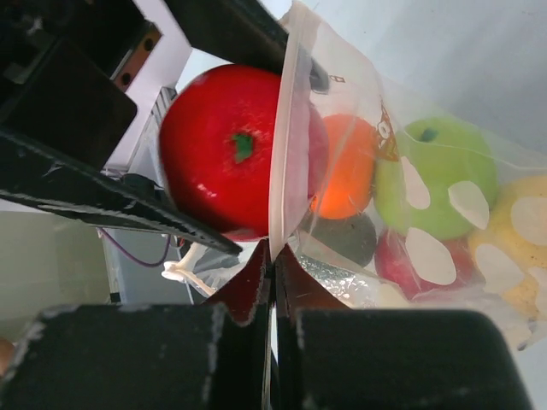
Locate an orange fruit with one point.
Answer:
[346,169]

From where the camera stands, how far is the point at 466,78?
0.932 feet

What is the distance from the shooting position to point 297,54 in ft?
0.421

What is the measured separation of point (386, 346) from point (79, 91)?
14.9 cm

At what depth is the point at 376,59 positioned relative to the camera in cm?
35.0

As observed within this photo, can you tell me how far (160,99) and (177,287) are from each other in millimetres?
426

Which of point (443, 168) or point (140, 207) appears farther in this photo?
point (443, 168)

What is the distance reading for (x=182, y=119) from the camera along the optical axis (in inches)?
5.06

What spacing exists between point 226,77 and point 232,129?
2.2 centimetres

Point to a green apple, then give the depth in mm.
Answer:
(436, 175), 299 mm

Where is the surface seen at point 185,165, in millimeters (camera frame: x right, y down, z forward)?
(-35, -16, 128)

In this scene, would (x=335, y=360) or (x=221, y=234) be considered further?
(x=221, y=234)

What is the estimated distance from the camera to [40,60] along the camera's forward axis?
0.119m

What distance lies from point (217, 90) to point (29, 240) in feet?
7.102

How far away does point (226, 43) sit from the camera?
0.143 metres

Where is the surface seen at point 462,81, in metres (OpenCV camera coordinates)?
(0.160, -0.109, 0.286)

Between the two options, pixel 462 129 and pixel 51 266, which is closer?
pixel 462 129

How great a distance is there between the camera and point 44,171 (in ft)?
0.329

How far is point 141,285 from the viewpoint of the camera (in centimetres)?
82.7
